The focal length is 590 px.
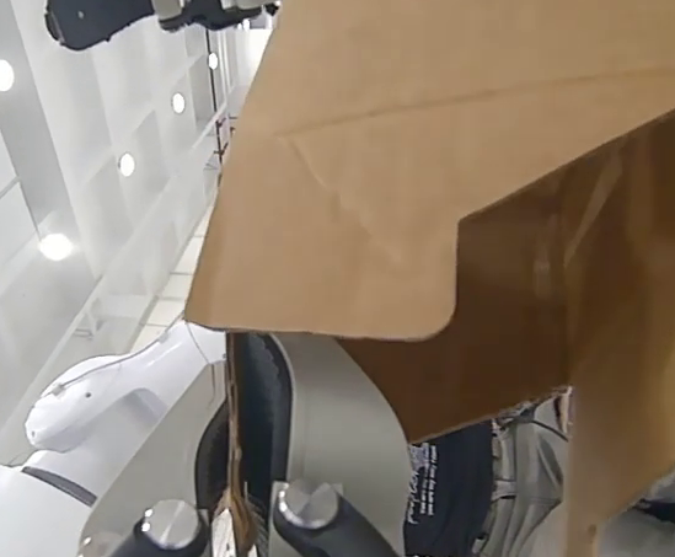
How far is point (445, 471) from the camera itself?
0.865 meters

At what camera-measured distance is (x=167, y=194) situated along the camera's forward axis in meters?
6.602

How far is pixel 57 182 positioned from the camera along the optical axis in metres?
4.984

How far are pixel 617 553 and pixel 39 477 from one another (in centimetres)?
67.7

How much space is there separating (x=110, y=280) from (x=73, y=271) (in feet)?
1.604

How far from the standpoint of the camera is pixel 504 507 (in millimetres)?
855

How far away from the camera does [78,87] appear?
5.222 m

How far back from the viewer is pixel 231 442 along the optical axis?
0.362ft

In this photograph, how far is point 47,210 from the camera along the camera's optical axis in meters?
4.997

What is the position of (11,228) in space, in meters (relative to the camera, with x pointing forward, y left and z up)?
(4.519, 2.647, 0.409)

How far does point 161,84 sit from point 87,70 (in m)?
1.184

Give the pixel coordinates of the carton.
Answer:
(542, 78)

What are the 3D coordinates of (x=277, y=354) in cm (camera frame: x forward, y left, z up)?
(10.7, 1.2, -1.5)

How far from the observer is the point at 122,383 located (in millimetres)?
532
